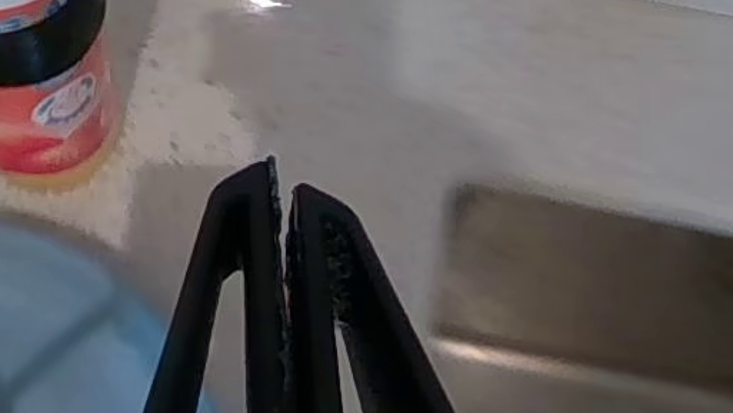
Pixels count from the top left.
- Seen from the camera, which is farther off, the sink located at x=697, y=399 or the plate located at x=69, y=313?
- the sink
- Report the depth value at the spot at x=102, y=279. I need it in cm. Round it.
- roughly 31 cm
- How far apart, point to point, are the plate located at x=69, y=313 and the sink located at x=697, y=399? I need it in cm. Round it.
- roughly 40 cm
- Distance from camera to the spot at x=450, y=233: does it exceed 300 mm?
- yes
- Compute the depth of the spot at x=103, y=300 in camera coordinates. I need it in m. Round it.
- roughly 0.31 m
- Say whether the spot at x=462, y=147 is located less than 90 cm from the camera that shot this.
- yes
